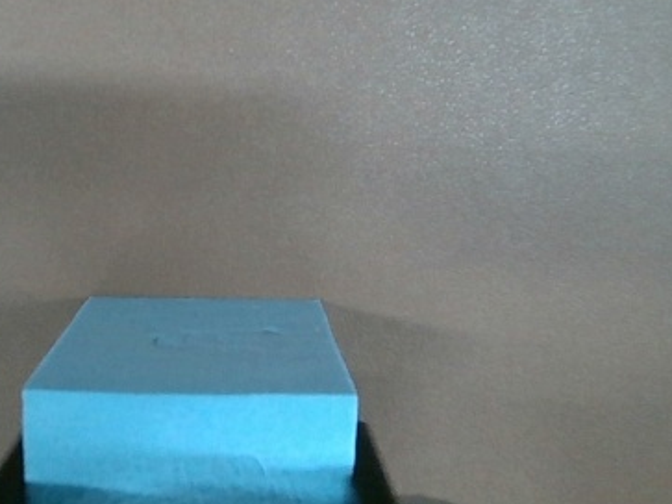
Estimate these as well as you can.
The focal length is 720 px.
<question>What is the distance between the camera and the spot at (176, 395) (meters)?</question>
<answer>Around 0.125 m.</answer>
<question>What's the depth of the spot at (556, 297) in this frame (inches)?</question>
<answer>About 7.6 in from the camera.</answer>
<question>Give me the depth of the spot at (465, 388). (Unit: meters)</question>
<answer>I'd estimate 0.196 m.</answer>
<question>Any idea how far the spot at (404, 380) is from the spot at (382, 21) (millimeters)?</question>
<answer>Around 92 mm.</answer>
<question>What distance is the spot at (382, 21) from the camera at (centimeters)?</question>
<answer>It's about 17.2 cm away.</answer>
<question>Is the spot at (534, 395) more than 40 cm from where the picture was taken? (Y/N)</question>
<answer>N</answer>
